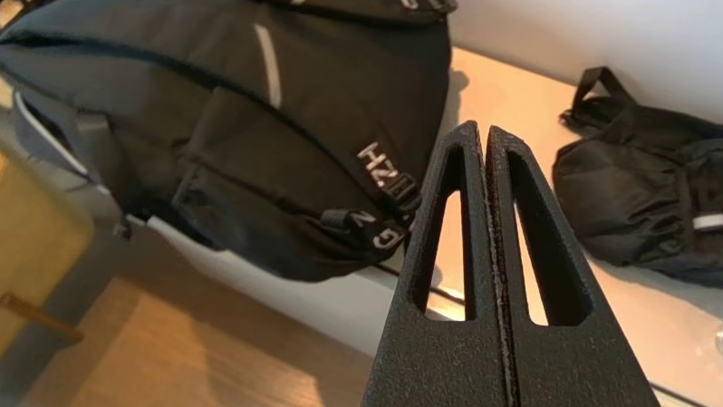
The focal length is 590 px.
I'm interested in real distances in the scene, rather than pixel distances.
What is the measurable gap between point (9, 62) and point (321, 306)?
0.55 m

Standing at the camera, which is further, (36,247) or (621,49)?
(36,247)

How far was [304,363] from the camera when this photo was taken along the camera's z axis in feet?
3.84

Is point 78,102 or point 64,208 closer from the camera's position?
point 78,102

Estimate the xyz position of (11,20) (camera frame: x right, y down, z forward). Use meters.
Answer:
(-0.331, -0.176, 0.593)

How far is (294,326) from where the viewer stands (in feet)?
3.94

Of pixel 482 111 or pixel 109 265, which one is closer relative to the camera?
pixel 482 111

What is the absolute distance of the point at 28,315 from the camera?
1139 millimetres

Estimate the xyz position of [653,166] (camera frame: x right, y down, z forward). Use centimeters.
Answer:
(31.0, -3.9, 59.0)

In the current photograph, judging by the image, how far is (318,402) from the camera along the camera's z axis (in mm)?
1136

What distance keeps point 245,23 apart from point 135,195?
0.566 feet

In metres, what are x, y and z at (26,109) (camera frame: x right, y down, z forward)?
(-0.290, -0.084, 0.547)

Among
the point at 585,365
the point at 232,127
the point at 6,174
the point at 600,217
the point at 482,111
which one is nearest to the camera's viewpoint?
the point at 585,365

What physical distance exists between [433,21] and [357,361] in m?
0.72

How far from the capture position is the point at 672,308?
23.66 inches

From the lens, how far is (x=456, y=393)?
0.247ft

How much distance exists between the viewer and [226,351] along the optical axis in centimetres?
121.4

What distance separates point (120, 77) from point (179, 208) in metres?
0.12

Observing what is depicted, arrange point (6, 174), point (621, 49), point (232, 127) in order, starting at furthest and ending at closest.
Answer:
point (6, 174) > point (621, 49) > point (232, 127)

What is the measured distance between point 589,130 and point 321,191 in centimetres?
36.2

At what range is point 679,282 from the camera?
0.61 metres

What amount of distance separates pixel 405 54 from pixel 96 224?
40.66 inches

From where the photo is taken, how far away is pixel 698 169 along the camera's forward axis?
587mm
